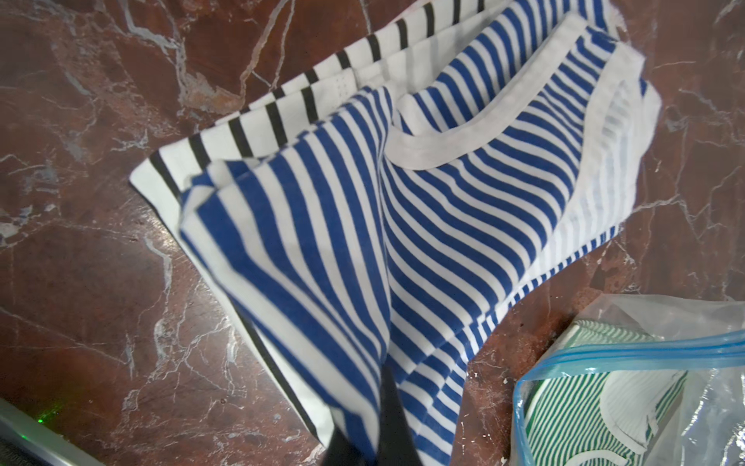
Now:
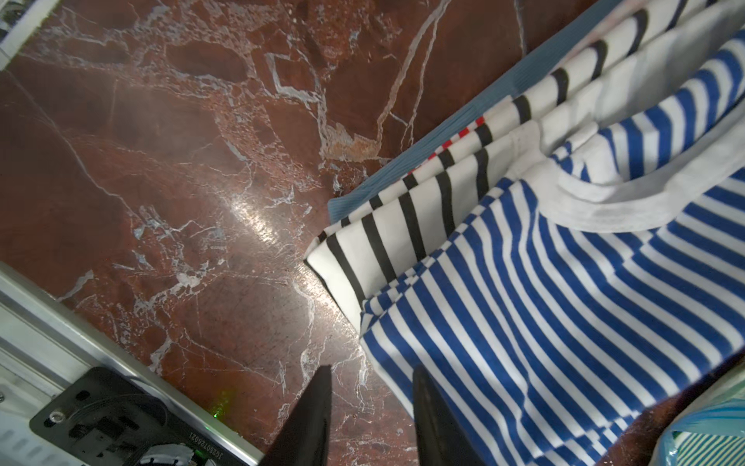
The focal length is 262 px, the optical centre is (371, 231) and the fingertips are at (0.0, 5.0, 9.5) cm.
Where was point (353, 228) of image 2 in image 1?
[178, 145]
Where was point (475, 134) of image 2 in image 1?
[303, 75]
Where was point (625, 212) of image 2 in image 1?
[441, 149]
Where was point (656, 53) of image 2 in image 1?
[445, 40]
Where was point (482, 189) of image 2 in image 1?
[313, 119]
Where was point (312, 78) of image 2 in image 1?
[170, 25]
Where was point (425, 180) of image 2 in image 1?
[256, 108]
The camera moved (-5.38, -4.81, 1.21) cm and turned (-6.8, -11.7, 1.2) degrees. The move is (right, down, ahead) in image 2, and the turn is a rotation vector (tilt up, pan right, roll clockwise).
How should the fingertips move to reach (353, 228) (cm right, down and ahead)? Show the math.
Same point in image 1: (178, 145)
Lens distortion: small
Corrected for the turn = (178, 145) rotated by (6.8, 11.7, -1.2) degrees = (243, 125)
Shift in x = 243 − 353 = -110 px
Pixels from centre = 243 − 371 = -128 px
Depth = (focal length × move right − pixels from centre × move ahead) ÷ shift = (262 × (-5.38) − (-128) × 1.21) ÷ (-110) = (-1409.56 − (-154.88)) ÷ (-110) = -1254.68 ÷ (-110) = 11.4 cm
Right of the camera = (x − centre x) × depth ÷ focal length = (353 − 371) × 11.4 ÷ 262 = -0.8 cm
Down from the camera = (y − centre y) × depth ÷ focal length = (228 − 231) × 11.4 ÷ 262 = -0.1 cm
From the fingertips = (right, down, depth) − fingertips = (-0.8, -0.1, 11.4) − (0.0, 5.0, 9.5) = (-0.8, -5.1, 1.9) cm
Would closing now pinch that exact spot? no
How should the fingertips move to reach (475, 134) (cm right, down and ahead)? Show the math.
Same point in image 1: (303, 75)
Lens distortion: small
Corrected for the turn = (303, 75) rotated by (6.8, 11.7, -1.2) degrees = (351, 37)
Shift in x = 351 − 475 = -124 px
Pixels from centre = 351 − 371 = -20 px
Depth = (focal length × move right − pixels from centre × move ahead) ÷ shift = (262 × (-5.38) − (-20) × 1.21) ÷ (-124) = (-1409.56 − (-24.2)) ÷ (-124) = -1385.36 ÷ (-124) = 11.2 cm
Right of the camera ≈ 4.5 cm
Down from the camera ≈ -3.9 cm
From the fingertips = (right, down, depth) − fingertips = (4.5, -3.9, 11.2) − (0.0, 5.0, 9.5) = (4.5, -8.9, 1.7) cm
Would closing now pinch that exact spot? no
